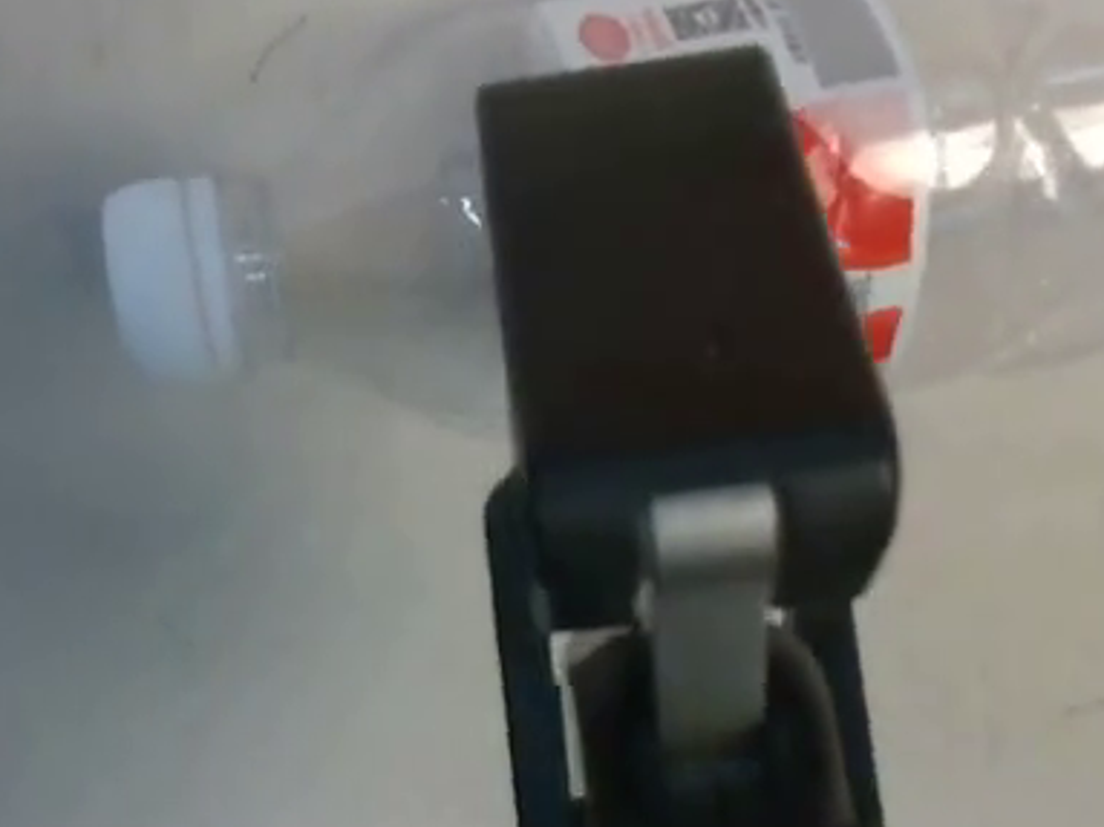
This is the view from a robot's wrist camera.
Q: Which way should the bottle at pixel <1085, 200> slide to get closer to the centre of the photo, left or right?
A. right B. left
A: B.
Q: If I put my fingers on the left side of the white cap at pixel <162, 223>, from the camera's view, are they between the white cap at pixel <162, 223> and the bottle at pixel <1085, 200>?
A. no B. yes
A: A.
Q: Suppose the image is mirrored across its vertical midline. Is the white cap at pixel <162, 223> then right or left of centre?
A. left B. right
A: B.
